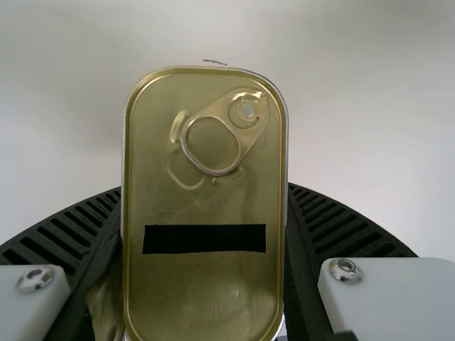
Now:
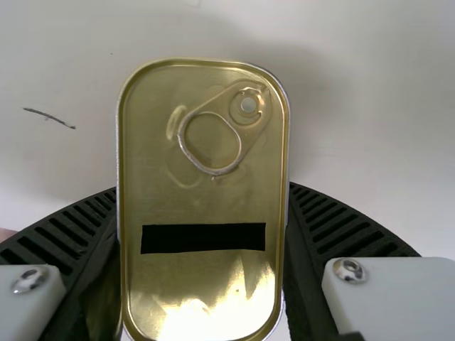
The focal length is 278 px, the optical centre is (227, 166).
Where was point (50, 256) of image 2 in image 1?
on the gripper
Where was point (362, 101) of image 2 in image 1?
[351, 27]
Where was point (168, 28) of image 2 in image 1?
[258, 15]
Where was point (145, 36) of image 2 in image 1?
[250, 21]
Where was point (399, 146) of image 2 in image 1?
[375, 45]
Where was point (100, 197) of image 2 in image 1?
on the gripper
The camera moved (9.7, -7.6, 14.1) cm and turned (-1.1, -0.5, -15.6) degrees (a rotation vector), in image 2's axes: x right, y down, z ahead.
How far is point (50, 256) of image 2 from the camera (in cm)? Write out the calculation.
Same point in image 1: it moves with the camera, so can't triangulate
Estimated depth ≈ 7.6 cm
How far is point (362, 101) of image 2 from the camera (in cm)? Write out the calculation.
Same point in image 1: (351, 27)
Lens distortion: small
With the camera's turn undone = (351, 27) rotated by (1.1, 0.5, 15.6) degrees = (389, 59)
Parallax in y = 59 - 101 = -42 px
Pixels from centre = 59 - 166 = -107 px
Depth = (focal length × move down - pixels from centre × move ahead) / parallax = (278 × (-7.6) - (-107) × 14.1) / (-42) = (-2112.8 - (-1508.7)) / (-42) = -604.1 / (-42) = 14.4 cm
